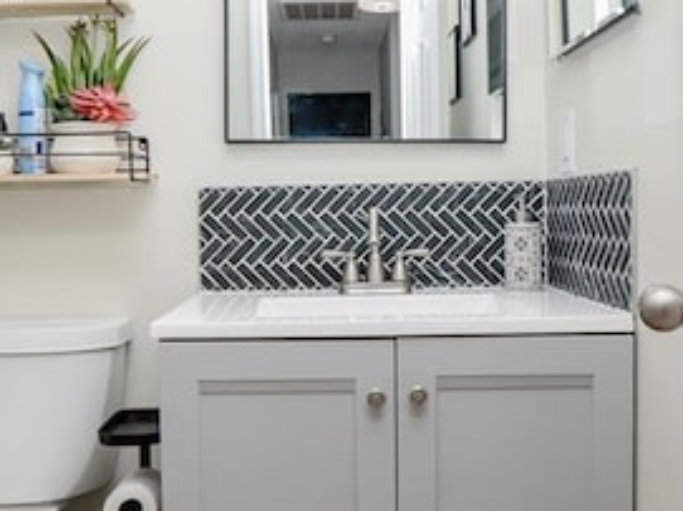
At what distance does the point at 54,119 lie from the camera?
5.75 feet

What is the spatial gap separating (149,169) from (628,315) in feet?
3.44

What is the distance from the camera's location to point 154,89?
1.83 meters

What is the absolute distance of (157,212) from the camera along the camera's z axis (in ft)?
6.08

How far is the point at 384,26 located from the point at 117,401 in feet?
3.31

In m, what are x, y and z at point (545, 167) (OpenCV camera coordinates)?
(0.46, -0.20, 1.86)

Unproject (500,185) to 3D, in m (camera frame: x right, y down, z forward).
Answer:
(0.36, -0.16, 1.85)

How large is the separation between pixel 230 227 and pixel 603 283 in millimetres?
808

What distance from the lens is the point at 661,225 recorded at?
126 centimetres

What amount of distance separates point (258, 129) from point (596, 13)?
759 mm

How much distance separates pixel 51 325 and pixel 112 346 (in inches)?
5.1

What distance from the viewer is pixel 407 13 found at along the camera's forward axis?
1.84m

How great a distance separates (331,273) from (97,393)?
1.83 ft

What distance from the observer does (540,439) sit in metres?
1.39

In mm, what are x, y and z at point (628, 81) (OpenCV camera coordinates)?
(475, -290, 1360)

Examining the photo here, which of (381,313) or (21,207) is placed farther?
(21,207)

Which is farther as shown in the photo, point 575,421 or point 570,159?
point 570,159

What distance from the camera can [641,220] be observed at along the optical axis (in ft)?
4.37

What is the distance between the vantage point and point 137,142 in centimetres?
180

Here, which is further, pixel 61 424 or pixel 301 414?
pixel 61 424

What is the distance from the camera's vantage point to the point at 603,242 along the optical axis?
1.48m
